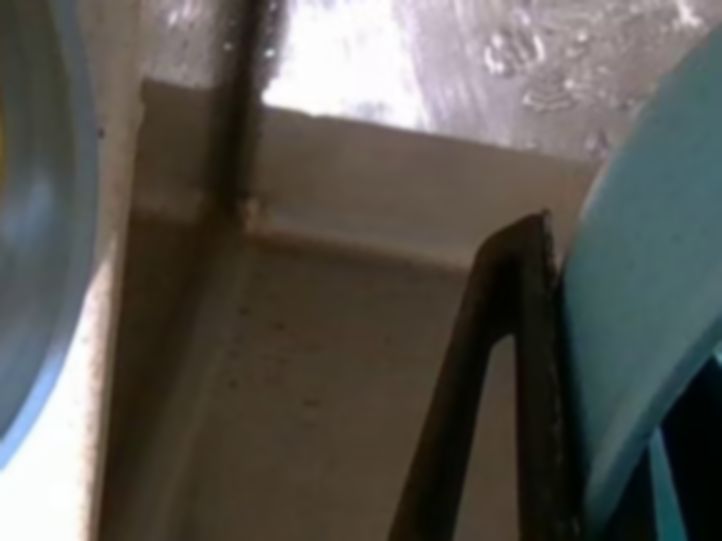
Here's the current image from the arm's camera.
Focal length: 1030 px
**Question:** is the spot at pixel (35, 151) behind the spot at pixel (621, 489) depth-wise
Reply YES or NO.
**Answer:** YES

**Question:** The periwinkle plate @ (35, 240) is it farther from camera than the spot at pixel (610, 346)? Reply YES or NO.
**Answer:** YES

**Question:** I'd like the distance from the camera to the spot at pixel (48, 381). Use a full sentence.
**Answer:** The distance from the camera to the spot at pixel (48, 381) is 171 millimetres.

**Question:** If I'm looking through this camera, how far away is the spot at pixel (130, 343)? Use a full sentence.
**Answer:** In this image, the depth of the spot at pixel (130, 343) is roughly 230 millimetres.

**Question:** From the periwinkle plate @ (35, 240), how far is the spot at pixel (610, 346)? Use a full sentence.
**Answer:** The segment joining the periwinkle plate @ (35, 240) and the spot at pixel (610, 346) has a length of 107 millimetres.

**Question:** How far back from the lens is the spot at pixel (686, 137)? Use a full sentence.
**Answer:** The z-distance from the camera to the spot at pixel (686, 137) is 94 millimetres.

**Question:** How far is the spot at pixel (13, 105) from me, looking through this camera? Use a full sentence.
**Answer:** The spot at pixel (13, 105) appears at a camera distance of 159 millimetres.

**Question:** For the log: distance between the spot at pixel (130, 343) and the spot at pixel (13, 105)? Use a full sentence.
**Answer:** The real-world distance between the spot at pixel (130, 343) and the spot at pixel (13, 105) is approximately 82 millimetres.

